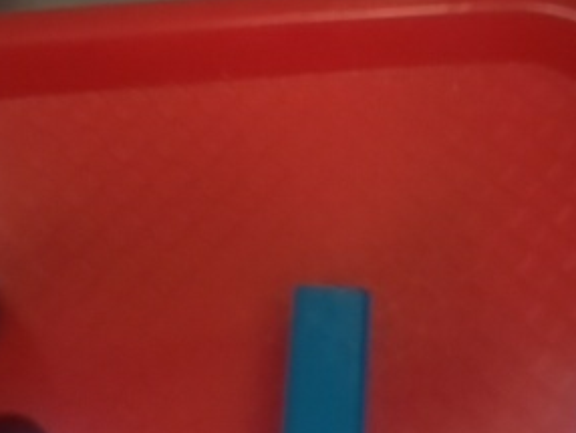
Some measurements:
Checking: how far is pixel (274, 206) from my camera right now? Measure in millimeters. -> ~161 mm.
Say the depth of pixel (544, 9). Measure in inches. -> ~6.3 in.
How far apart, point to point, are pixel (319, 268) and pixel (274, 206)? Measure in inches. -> ~0.7 in.
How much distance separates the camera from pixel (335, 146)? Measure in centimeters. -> ~16.5 cm.
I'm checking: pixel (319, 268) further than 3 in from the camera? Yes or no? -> Yes.
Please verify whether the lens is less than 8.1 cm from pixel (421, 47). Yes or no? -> No.
